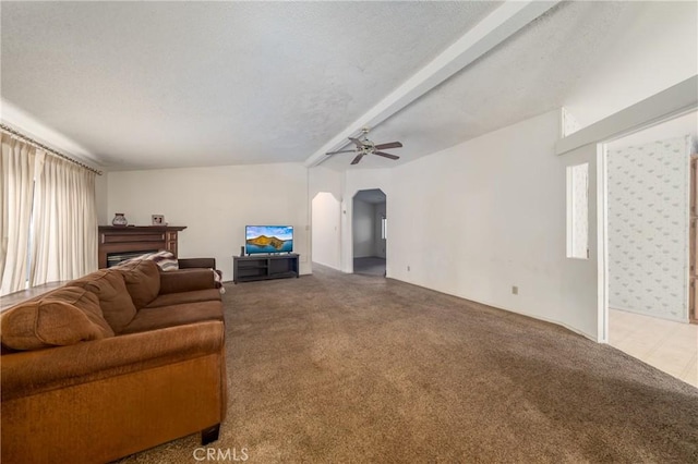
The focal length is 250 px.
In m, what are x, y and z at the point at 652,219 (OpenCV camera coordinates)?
(4.14, -0.17, 3.43)

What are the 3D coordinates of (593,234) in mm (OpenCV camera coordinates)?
(2628, 29, 2699)

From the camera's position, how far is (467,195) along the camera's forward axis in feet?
13.6

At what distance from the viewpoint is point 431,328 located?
2.94 meters

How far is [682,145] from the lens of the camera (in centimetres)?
322

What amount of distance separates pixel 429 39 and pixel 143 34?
196cm

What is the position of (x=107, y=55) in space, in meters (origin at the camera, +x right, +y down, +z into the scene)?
(-1.66, -1.22, 1.73)

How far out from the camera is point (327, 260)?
7.93 m

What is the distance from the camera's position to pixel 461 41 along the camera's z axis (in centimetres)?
196

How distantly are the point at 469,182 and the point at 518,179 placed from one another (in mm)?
753

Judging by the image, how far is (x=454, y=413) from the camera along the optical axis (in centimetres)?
159

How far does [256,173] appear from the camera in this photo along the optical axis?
19.1ft

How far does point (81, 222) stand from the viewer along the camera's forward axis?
3.65 metres

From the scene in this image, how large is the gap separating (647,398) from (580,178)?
2354 mm

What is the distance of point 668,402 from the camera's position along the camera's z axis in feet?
5.62

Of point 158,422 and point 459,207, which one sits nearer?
point 158,422

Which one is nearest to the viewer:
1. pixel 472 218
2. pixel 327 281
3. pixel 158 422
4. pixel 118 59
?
pixel 158 422

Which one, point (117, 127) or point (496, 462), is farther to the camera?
point (117, 127)

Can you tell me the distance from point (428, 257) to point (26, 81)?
17.3ft

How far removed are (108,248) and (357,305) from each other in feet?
14.0

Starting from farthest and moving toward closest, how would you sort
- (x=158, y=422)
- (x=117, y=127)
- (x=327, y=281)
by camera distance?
(x=327, y=281) → (x=117, y=127) → (x=158, y=422)

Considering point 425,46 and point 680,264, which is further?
point 680,264

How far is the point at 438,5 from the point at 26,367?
2807 mm
